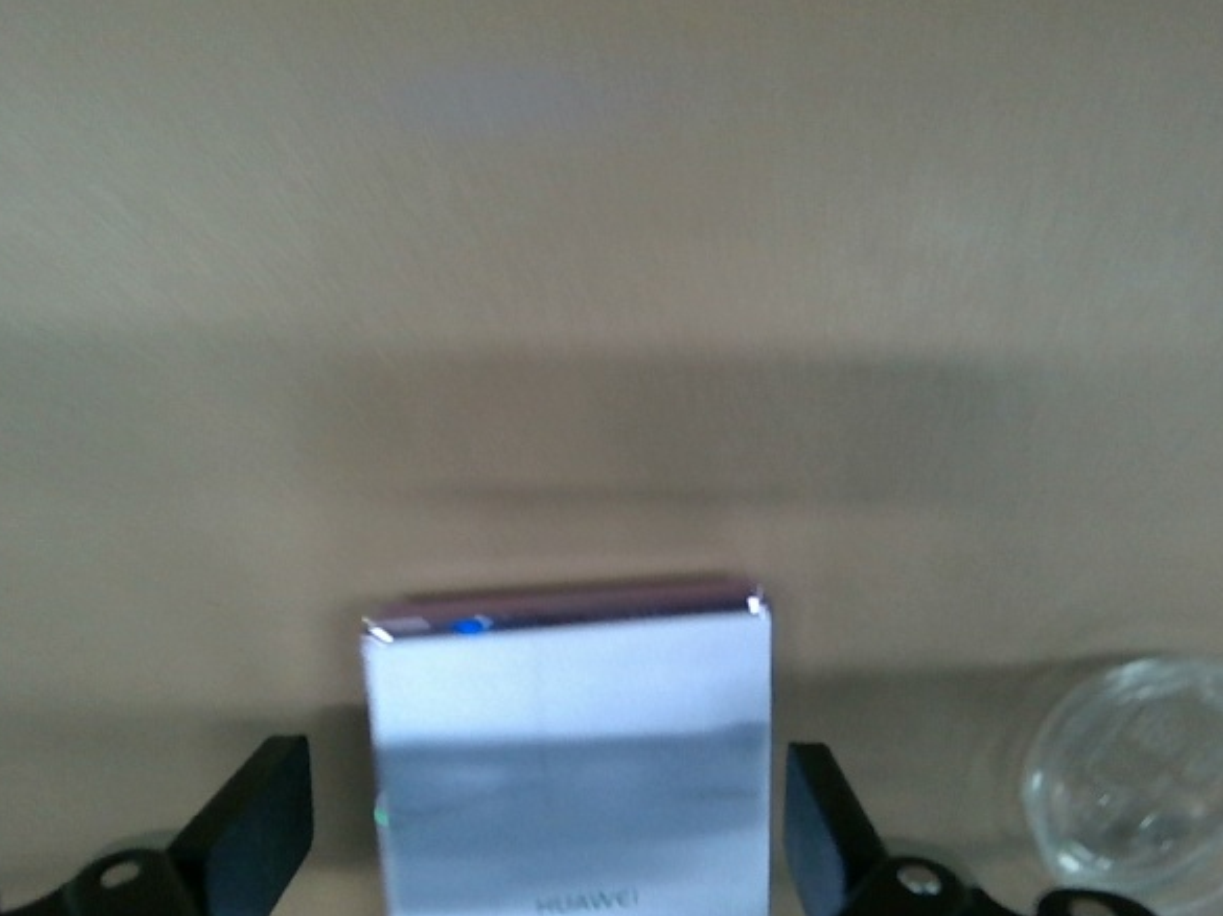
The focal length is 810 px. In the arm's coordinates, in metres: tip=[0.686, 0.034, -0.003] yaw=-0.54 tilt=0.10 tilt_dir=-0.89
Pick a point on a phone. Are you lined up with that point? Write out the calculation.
Phone: pixel (565, 781)
Spot straight below the gripper: (556, 762)
Gap right in the image ≈ 0.001 m
Gap up in the image ≈ 0.001 m
Image right, in the arm's axes = (cos(yaw), sin(yaw)) = (cos(-0.54), sin(-0.54)) = (0.858, -0.514)
Image up, in the arm's axes = (-sin(yaw), cos(yaw)) = (0.514, 0.858)
Move = gap right * image right + gap up * image up = 0.001 * (0.858, -0.514) + 0.001 * (0.514, 0.858) = (0.001, 0.000) m
Goal = tip + move = (0.686, 0.034) + (0.001, 0.000) = (0.687, 0.034) m
Distance to move = sqrt(0.001^2 + 0.000^2) = 0.001 m
Lined up (within 0.02 m)? 0.001 < 0.02, so yes
